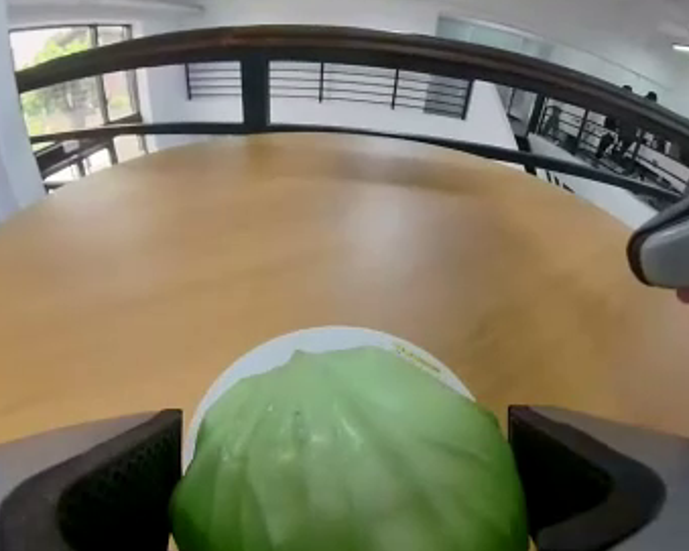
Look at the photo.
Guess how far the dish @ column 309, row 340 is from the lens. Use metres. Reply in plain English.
Maybe 0.191 m.
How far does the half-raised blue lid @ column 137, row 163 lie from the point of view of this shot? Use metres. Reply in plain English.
I can't see the half-raised blue lid here.
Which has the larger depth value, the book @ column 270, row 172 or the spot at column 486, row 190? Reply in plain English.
I'd need a view that shows the book, and this one doesn't.
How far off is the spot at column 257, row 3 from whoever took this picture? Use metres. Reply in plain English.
Somewhere near 4.200 m.
